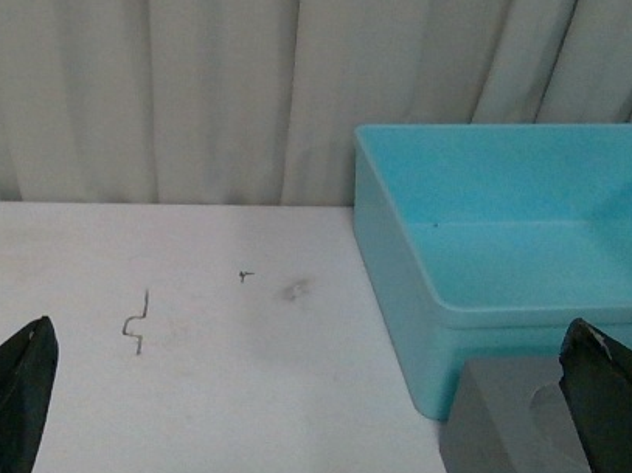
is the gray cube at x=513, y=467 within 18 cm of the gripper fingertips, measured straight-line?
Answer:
no
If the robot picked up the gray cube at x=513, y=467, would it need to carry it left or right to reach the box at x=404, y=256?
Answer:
left
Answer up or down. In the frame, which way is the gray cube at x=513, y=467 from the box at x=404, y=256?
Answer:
down
